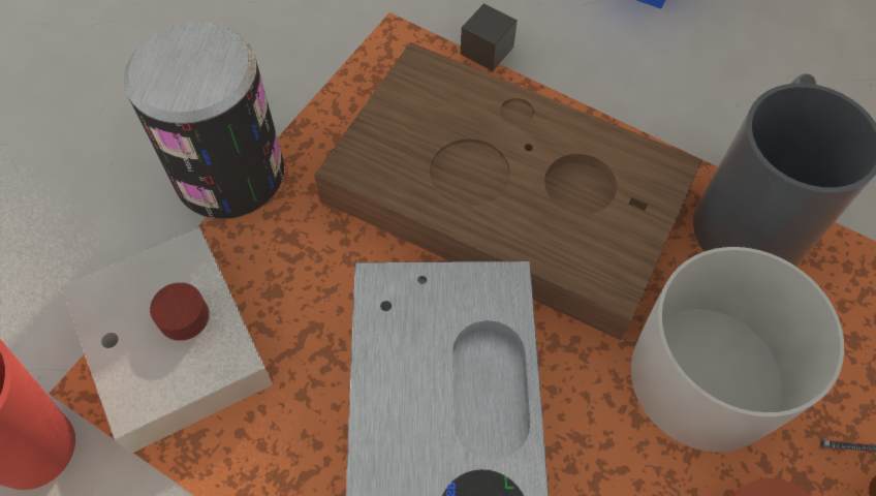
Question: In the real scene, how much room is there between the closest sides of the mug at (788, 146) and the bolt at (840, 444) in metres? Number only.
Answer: 0.104

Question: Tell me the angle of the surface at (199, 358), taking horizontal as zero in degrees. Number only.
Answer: 0

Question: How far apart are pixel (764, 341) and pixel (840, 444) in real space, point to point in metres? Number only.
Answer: 0.070

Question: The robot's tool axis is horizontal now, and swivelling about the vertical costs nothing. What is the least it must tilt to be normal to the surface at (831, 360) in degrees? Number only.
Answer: 1

